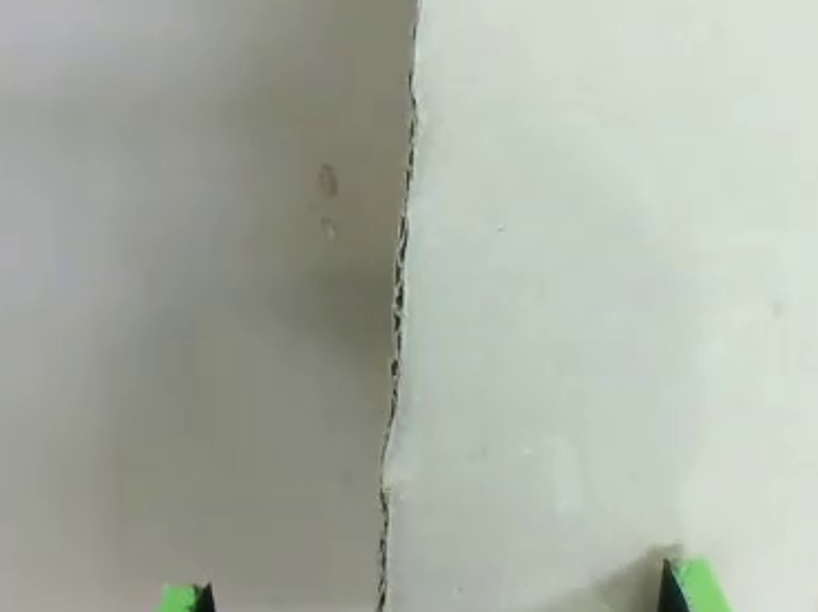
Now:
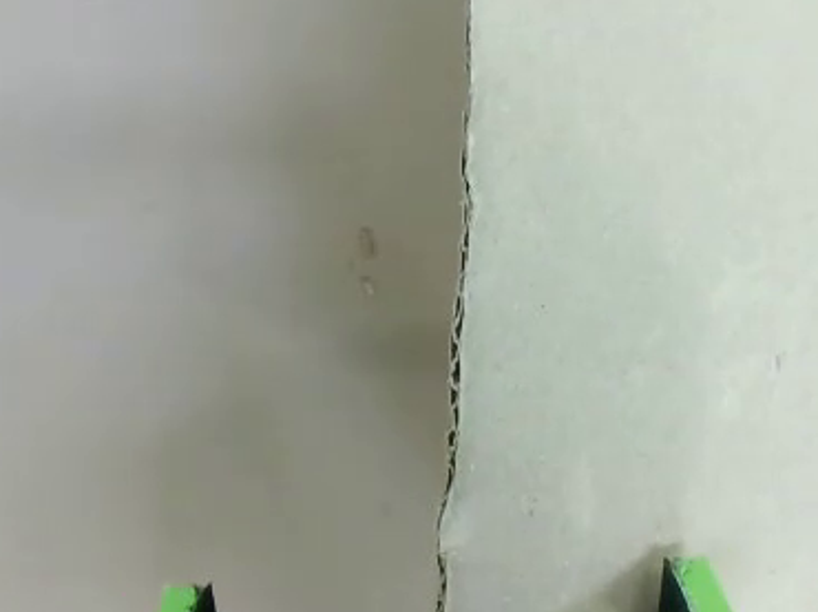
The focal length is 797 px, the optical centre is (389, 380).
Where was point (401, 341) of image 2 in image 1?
[360, 291]
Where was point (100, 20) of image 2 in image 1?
out of view
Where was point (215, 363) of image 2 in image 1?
[158, 314]
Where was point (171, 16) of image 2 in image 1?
out of view
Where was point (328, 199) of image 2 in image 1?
[283, 137]
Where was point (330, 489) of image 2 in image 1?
[282, 451]
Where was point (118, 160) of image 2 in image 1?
[55, 92]
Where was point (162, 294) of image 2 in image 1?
[101, 239]
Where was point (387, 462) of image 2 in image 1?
[345, 423]
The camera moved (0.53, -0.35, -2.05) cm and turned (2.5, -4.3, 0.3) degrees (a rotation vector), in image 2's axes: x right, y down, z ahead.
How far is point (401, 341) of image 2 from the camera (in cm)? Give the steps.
Match in image 1: (360, 291)
Lens distortion: small
Without the rotation = (360, 291) rotated by (-2.5, 4.3, -0.3) degrees = (419, 326)
Disparity in x = 419 - 401 = 18 px
Pixels from centre = 419 - 389 = 30 px
Depth = (focal length × move right - pixels from centre × move ahead) / disparity = (797 × 0.53 - 30 × (-2.05)) / 18 = (422.41 - (-61.5)) / 18 = 483.91 / 18 = 26.9 cm
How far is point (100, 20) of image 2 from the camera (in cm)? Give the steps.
Match in image 1: out of view, so can't triangulate
Depth ≈ 23.5 cm
